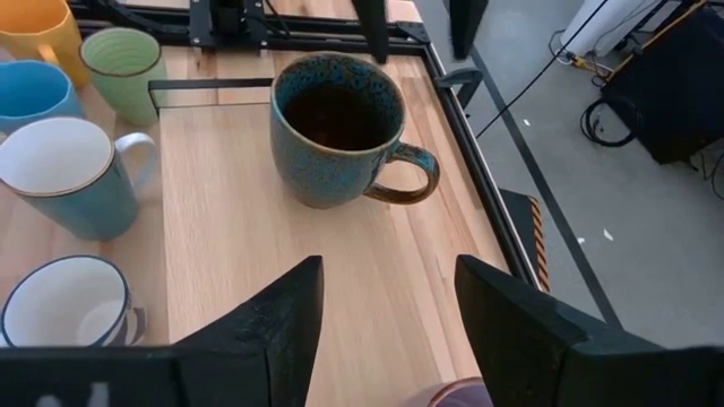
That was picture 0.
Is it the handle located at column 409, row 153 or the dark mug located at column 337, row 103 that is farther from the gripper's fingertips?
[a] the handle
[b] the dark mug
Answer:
b
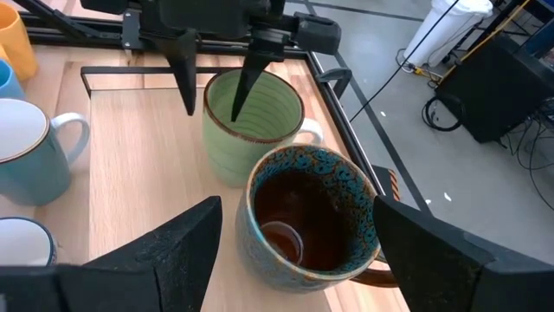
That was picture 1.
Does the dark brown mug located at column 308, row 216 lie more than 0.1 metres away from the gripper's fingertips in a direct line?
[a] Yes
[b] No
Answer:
a
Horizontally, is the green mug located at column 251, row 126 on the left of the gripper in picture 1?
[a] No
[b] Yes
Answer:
b
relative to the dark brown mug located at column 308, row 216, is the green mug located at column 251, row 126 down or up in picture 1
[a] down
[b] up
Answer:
b
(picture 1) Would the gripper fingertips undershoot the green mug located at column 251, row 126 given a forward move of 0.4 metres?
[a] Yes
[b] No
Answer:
b
